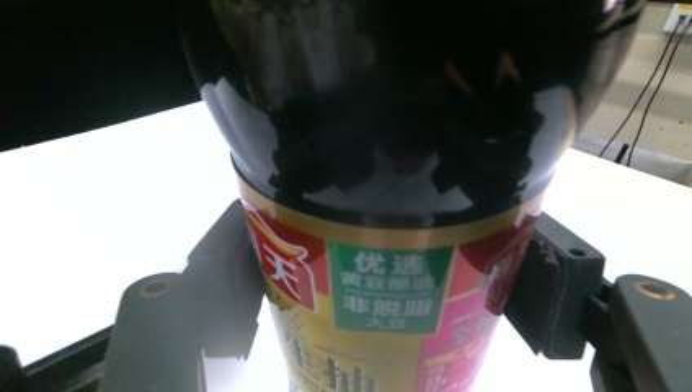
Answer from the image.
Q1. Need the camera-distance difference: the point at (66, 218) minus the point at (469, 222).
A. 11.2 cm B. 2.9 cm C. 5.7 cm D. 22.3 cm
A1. D

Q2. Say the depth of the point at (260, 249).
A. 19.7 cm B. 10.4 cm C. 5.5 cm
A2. C

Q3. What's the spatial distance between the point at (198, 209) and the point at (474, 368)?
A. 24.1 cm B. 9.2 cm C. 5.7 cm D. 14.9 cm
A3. A

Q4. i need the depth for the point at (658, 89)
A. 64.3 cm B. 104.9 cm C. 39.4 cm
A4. B

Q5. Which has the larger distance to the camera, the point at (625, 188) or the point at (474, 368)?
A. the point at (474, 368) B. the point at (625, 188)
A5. B

